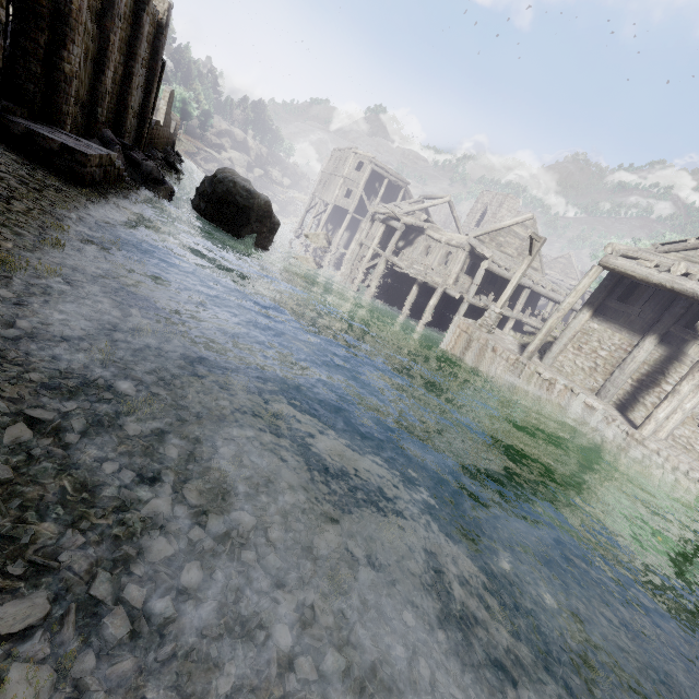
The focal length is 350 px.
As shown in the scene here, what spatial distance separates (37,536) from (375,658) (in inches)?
107

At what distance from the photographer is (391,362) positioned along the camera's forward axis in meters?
11.8

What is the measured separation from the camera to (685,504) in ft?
35.2

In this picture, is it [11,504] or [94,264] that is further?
[94,264]

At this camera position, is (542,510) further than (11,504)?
Yes

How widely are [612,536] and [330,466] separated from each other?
256 inches

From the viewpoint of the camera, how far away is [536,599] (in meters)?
4.68

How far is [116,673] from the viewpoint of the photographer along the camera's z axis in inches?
77.7

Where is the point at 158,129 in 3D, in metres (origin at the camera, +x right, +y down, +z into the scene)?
(-19.17, -22.14, 35.16)

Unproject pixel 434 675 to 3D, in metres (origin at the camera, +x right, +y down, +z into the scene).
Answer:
(0.75, 2.89, 3.09)

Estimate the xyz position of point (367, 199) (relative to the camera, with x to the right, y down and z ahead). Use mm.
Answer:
(2048, -17067, 39719)

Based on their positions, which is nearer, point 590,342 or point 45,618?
point 45,618

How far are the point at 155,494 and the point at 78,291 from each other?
406 cm

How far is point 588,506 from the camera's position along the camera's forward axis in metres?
8.18

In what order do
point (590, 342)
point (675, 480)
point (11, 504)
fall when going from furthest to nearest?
point (590, 342) > point (675, 480) > point (11, 504)

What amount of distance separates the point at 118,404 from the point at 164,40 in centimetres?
3013

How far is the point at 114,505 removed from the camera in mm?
2842

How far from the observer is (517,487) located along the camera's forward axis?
7.47 meters

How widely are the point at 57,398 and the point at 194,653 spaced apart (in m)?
2.64

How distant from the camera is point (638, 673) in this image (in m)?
4.32

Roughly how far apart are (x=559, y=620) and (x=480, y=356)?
1225 centimetres

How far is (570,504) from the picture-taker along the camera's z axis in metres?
7.85

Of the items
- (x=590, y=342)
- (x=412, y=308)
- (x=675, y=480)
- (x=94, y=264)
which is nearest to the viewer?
(x=94, y=264)
